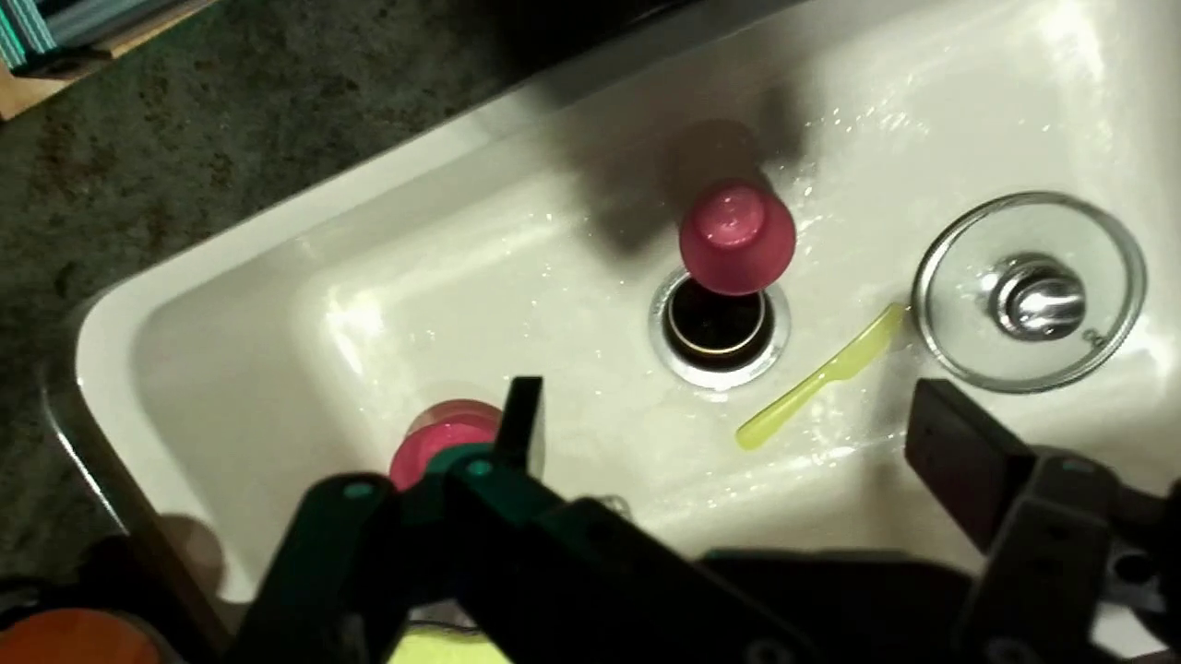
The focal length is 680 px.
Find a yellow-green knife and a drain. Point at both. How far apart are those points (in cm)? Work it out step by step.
Yellow-green knife: pixel (820, 377), depth ≈ 54.6 cm
Drain: pixel (719, 332), depth ≈ 55.1 cm
Gap across the image ≈ 8.9 cm
Depth gap = 55.1 - 54.6 = 0.5 cm
Total distance = √(gap across the image² + depth gap²) = √(8.9² + 0.5²) = 8.9 cm
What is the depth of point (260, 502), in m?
0.496
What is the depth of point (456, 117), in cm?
31.0
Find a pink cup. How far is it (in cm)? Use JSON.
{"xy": [735, 238], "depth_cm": 43.2}
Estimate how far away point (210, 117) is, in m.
0.324
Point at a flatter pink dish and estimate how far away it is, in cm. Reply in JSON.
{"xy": [442, 442], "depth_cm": 58.3}
